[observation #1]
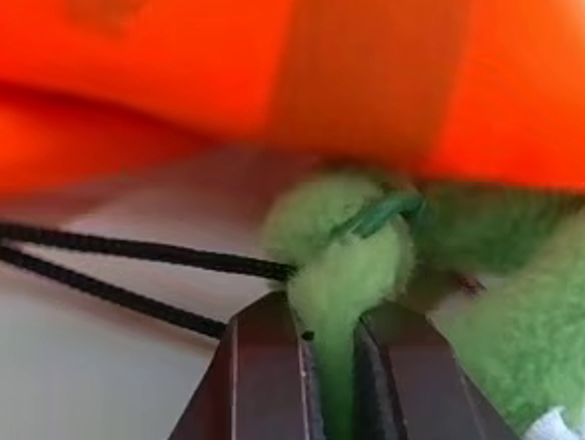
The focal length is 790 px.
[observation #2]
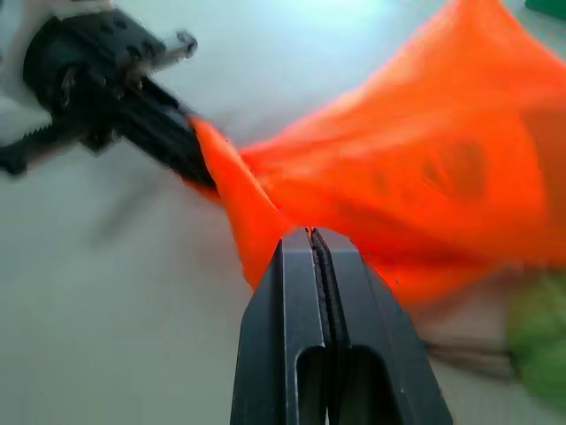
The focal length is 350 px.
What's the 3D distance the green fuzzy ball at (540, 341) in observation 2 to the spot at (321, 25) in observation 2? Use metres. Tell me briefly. 0.304 metres or so.
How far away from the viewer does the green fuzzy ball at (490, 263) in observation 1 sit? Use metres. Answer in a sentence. It's 0.106 metres away.
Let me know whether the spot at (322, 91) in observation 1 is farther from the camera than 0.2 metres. no
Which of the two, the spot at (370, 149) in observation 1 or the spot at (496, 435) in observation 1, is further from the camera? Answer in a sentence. The spot at (370, 149) in observation 1 is the more distant one.
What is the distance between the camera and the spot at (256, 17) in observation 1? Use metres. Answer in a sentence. Its depth is about 0.089 metres.
